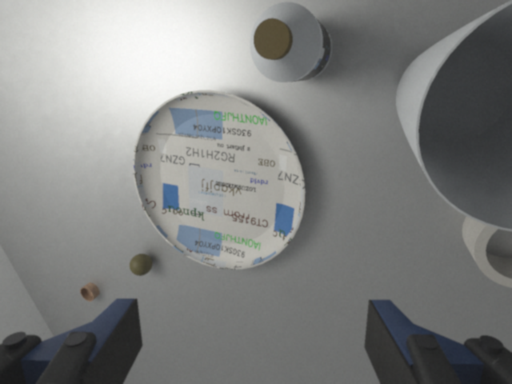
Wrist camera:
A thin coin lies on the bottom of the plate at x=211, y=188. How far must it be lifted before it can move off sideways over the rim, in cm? 2.4
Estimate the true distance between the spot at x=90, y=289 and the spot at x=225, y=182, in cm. 41.5
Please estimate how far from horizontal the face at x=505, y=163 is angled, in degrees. 88
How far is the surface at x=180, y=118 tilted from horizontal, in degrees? 21
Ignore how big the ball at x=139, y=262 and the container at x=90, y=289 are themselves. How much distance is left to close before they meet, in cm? 15.4
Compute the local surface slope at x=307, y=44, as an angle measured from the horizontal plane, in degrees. 54
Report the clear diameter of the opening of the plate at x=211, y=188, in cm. 26.9
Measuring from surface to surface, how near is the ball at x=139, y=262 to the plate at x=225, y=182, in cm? 7.5
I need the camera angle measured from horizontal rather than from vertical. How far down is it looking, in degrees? 62
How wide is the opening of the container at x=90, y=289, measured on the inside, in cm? 3.2
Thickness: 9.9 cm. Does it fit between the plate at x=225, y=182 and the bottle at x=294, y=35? no
